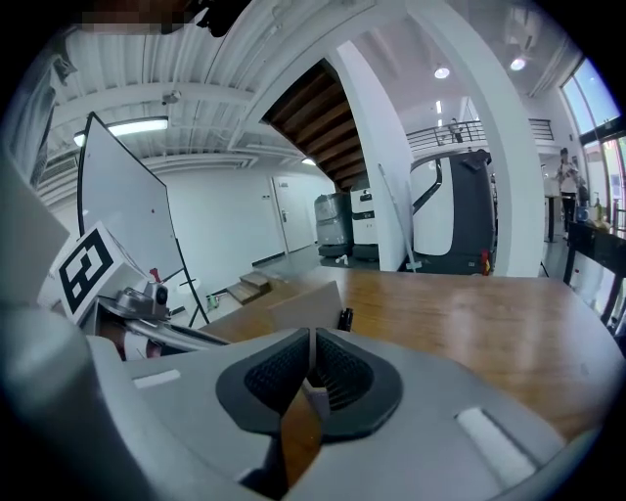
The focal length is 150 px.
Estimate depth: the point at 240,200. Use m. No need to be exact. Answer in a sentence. It's roughly 2.7 m from the lens.
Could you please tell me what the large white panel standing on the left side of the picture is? It is a whiteboard on a dark stand.
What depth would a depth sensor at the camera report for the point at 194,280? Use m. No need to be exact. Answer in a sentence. The point at 194,280 sits about 2.0 m away.
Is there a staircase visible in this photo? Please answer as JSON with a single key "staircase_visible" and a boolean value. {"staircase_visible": true}
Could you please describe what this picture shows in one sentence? A wide-angle view from a gripper with dark fingertips shows a wooden table in a bright white room with a staircase, a whiteboard, large machines and tall windows.
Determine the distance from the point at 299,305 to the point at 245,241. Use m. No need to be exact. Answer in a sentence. It comes to 3.0 m.
